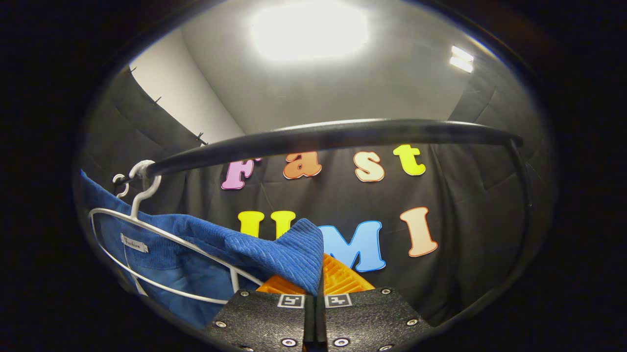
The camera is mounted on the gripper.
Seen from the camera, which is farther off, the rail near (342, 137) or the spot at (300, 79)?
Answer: the spot at (300, 79)
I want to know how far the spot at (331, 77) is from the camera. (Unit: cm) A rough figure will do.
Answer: 145 centimeters
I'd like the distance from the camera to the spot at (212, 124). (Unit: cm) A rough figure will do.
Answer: 160 centimeters
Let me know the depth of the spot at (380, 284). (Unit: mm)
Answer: 521 millimeters
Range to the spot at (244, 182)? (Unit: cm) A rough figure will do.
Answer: 86 centimeters
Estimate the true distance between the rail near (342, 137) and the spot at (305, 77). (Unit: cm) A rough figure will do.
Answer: 193 centimeters
